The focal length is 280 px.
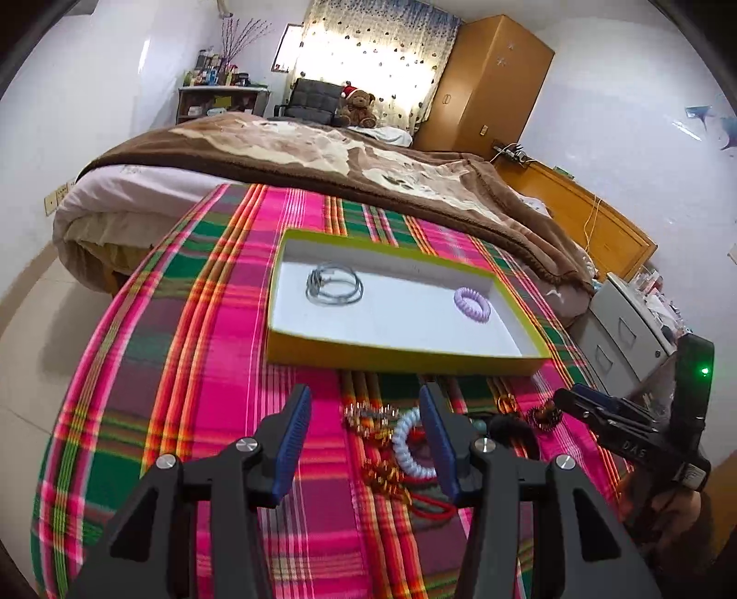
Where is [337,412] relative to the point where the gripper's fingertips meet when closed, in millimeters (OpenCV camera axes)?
(-17, 29, 52)

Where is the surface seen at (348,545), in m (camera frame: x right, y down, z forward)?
(-0.008, 0.124, 0.118)

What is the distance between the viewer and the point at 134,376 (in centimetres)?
14.2

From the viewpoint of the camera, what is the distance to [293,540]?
112mm

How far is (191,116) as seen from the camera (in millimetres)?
1525

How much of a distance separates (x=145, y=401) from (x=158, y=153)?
616mm

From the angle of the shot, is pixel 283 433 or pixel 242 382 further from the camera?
pixel 242 382

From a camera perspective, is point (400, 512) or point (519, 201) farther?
point (519, 201)

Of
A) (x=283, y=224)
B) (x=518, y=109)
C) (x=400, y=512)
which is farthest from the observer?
(x=518, y=109)

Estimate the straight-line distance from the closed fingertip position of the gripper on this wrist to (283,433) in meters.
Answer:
0.054

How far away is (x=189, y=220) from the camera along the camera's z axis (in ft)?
0.932

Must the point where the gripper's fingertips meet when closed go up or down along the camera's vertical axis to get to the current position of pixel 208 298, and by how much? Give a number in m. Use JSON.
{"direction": "up", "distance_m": 0.051}

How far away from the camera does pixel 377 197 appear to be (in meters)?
0.586

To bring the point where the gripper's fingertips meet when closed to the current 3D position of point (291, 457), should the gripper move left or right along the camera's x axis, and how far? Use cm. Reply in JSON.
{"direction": "left", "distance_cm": 2.3}

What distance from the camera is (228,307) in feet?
0.706

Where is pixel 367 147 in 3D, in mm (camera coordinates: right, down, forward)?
(22, -993, 1448)

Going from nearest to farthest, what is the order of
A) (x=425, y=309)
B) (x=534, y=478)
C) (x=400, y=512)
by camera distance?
(x=534, y=478), (x=400, y=512), (x=425, y=309)

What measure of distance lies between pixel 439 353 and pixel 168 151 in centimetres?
69.1

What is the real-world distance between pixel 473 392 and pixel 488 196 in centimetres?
144.1

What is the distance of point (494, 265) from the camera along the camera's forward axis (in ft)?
1.525

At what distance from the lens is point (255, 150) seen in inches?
27.96

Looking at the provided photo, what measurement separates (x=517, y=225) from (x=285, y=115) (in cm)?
206.4

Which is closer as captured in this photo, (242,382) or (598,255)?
(242,382)

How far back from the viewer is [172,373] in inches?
6.19

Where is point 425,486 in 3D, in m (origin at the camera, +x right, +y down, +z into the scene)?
(0.040, 0.110, 0.158)

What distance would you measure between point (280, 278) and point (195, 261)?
90 mm

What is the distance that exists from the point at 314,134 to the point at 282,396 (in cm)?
146.8
